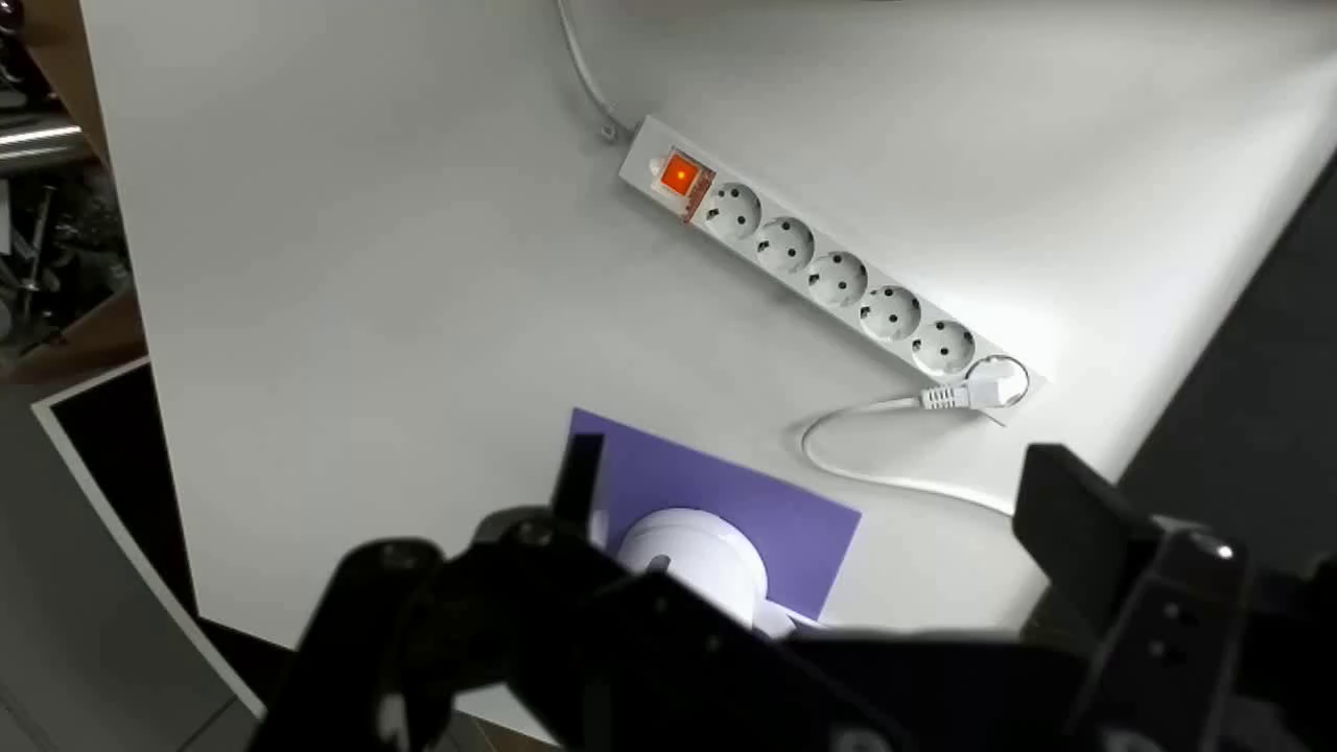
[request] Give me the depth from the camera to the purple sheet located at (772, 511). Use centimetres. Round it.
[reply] 65 cm
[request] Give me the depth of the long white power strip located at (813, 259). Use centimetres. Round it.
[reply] 52 cm
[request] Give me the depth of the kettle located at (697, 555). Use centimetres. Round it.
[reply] 62 cm
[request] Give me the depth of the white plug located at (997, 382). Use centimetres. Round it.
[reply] 50 cm
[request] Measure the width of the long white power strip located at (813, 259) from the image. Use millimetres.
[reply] 44 mm
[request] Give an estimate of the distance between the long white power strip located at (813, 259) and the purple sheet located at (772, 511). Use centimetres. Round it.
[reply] 23 cm
